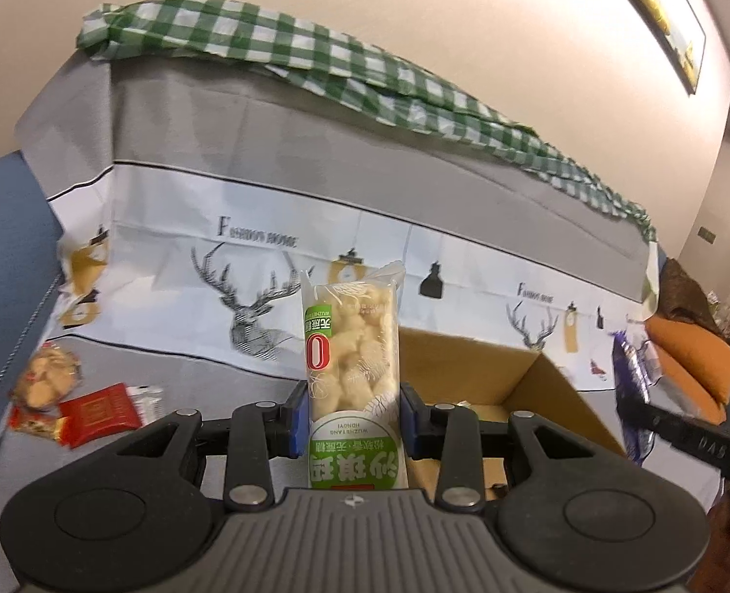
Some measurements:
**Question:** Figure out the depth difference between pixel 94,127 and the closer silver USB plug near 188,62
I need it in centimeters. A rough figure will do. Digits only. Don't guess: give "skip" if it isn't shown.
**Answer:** skip

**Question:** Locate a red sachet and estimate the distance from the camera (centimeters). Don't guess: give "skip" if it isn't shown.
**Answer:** 101,407, 26 cm

